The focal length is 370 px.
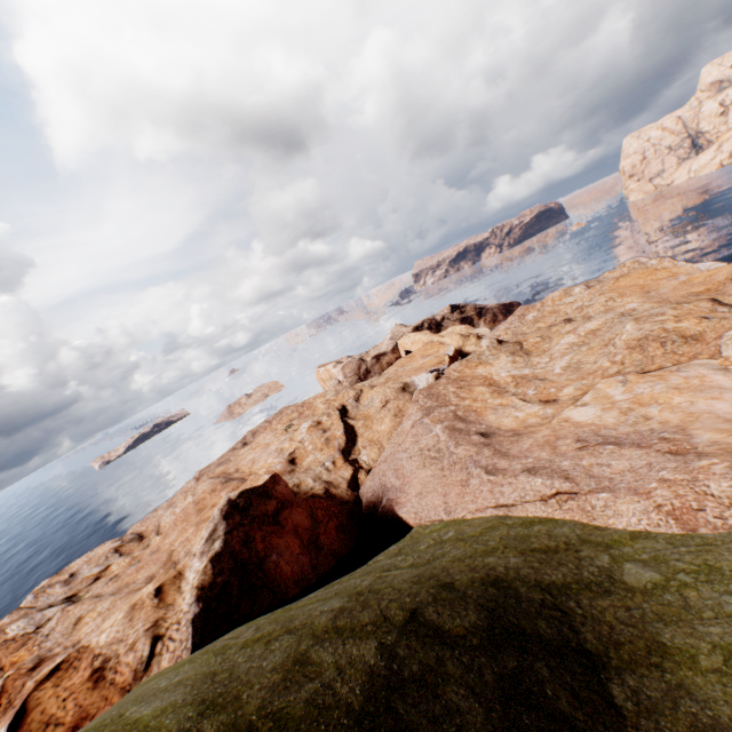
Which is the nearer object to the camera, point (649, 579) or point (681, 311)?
point (649, 579)

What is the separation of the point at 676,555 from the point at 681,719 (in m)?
7.38

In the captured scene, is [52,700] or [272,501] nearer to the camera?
[52,700]

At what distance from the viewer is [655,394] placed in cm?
2294

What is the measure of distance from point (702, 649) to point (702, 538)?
5949 mm

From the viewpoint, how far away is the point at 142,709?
8.15m

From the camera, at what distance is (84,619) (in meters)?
18.7

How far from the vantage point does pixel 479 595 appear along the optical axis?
12.0 metres

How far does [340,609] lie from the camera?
38.8 feet

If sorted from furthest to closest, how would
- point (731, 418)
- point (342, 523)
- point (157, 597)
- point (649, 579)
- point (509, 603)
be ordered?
point (342, 523) > point (731, 418) > point (157, 597) > point (649, 579) > point (509, 603)

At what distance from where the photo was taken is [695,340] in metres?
25.9

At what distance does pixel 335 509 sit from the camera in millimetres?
29281

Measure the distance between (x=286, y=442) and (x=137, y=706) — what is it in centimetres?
4292

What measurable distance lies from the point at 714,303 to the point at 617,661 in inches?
1226

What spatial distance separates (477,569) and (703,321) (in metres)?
26.1

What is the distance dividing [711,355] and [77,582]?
53360 millimetres

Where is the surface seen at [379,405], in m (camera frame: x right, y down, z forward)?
(1.71, 5.14, 47.66)

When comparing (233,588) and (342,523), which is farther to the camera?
(342,523)

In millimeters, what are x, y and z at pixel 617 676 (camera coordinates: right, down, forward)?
(6147, 7603, 8961)

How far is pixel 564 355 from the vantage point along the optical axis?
35875 mm

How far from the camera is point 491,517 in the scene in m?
21.2

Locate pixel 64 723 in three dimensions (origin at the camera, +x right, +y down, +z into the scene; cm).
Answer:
(-1054, 1250, 1280)

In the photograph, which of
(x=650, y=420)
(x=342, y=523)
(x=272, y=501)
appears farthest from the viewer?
(x=342, y=523)
